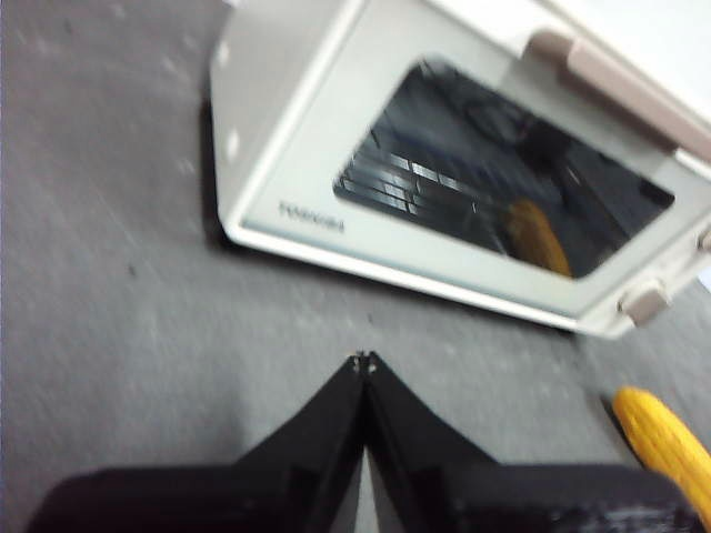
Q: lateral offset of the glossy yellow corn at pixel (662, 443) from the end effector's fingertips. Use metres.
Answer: 0.218 right
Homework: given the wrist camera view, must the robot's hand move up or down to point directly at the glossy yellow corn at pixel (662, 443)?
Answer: down
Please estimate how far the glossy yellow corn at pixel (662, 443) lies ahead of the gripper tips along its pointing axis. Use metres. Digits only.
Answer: 0.198
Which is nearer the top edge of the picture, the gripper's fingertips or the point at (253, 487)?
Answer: the gripper's fingertips
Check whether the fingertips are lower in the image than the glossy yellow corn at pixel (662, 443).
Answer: no
